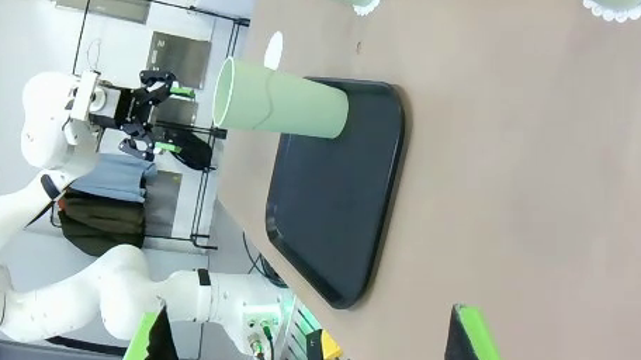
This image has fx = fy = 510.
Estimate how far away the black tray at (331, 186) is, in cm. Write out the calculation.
Physical span ≈ 26.5 cm
Edges: (310, 283), (355, 80)
Span in the image = √((355 − 310)² + (283 − 80)²) = 208 px
Depth = focal length × physical span / span in the image = 510 × 26.5 / 208 = 65.0 cm
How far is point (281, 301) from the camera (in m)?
1.07
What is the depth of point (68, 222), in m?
3.97
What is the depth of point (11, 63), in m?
3.73
